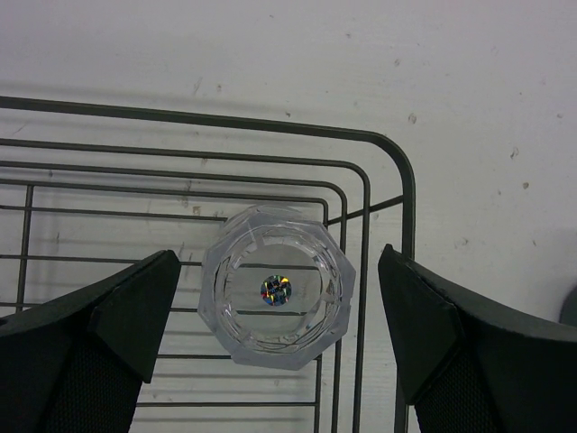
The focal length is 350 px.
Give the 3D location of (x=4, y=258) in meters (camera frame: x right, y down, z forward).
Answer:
(-0.198, 0.027, 0.237)

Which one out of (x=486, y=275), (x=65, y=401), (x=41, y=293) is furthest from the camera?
(x=486, y=275)

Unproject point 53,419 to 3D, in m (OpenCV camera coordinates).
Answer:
(-0.051, 0.043, 0.074)

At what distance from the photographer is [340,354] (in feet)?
0.809

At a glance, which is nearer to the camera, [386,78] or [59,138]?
[59,138]

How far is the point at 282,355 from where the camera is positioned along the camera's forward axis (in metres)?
0.145

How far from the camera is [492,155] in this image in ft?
0.923

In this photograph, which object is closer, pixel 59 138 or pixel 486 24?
pixel 59 138

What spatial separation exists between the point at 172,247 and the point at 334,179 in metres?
0.128

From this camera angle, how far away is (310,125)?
14.9 centimetres

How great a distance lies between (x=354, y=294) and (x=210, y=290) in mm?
146

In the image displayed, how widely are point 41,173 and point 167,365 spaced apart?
160mm

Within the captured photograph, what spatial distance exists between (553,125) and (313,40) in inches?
8.29

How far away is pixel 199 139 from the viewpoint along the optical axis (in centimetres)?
25.7

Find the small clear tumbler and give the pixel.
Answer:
(277, 287)

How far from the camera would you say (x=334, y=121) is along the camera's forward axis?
10.59 inches

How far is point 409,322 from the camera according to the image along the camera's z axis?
111 millimetres

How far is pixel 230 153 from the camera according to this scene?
0.257 metres
